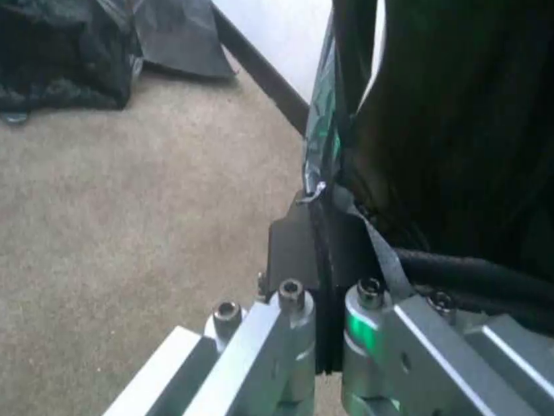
<question>From where this photo was taken, how far away is the surface at <89, 246>, in centimetres? Digits only.</question>
<answer>39.3</answer>
<question>closest to cam between the surface at <195, 124> and the surface at <161, 163>?</question>
<answer>surface at <161, 163></answer>
<question>What's the 3D distance the surface at <126, 336> to the surface at <138, 134>, in centimetres? Digits only.</question>
<answer>27.7</answer>
<question>How far is the surface at <158, 85> to the surface at <161, 163>, in centimetres? Digits only.</question>
<answer>17.7</answer>
<question>From the surface at <195, 124>, how far is the surface at <89, 246>, in centimetres? Digits only.</question>
<answer>26.7</answer>
<question>What depth would a depth sensor at the camera report for the surface at <158, 85>, in centimetres? Digits only.</question>
<answer>62.7</answer>
